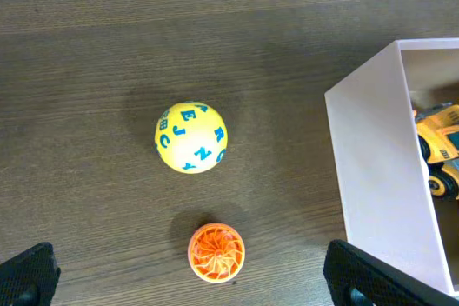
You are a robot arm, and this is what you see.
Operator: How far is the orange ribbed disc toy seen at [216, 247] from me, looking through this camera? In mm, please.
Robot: 252 millimetres from the camera.
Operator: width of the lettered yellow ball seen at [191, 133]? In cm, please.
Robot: Something like 6.3 centimetres.
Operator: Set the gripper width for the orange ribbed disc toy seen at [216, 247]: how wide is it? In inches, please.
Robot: I'd put it at 2.0 inches.
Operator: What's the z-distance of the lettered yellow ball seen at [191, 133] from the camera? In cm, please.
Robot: Its depth is about 23.2 centimetres.
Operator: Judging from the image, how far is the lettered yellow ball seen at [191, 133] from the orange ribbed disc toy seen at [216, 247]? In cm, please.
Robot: approx 10.4 centimetres
